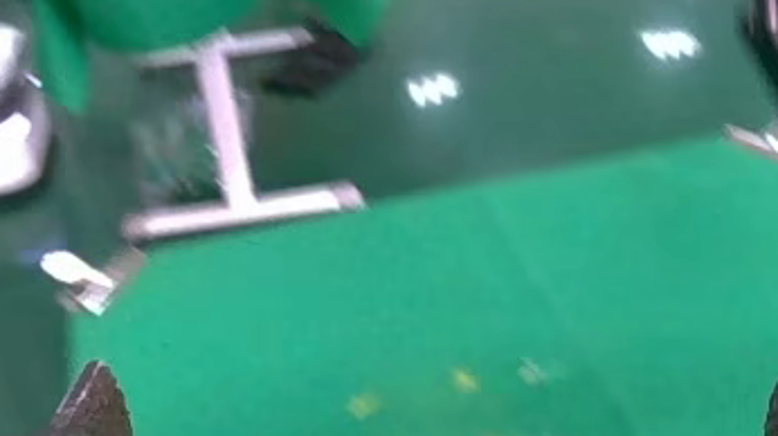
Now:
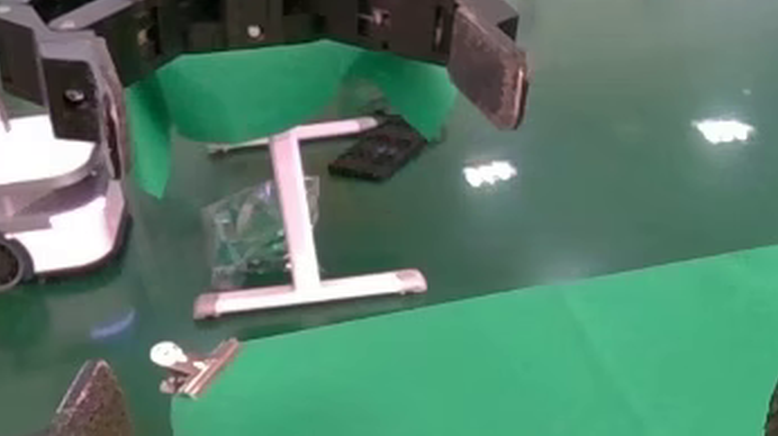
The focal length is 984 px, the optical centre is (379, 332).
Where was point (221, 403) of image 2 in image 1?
[127, 318]
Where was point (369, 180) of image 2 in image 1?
[305, 96]
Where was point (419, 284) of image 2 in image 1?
[354, 198]
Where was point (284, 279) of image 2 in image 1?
[216, 197]
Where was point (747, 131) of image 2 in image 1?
[687, 39]
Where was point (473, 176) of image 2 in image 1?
[409, 89]
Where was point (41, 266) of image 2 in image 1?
out of view
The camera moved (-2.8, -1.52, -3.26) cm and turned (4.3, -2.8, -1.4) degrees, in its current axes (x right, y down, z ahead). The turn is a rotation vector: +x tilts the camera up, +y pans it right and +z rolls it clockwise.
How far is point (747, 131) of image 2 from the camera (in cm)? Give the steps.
Match in image 1: (687, 39)
Lens distortion: small
Without the rotation = (687, 39) rotated by (-4.3, 2.8, 1.4) degrees = (740, 122)
Parallax in y = 122 - 131 = -9 px, too small to triangulate
Depth by eye ≈ 241.7 cm
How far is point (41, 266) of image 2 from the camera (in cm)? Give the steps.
Match in image 1: out of view, so can't triangulate
Depth by eye ≈ 228.9 cm
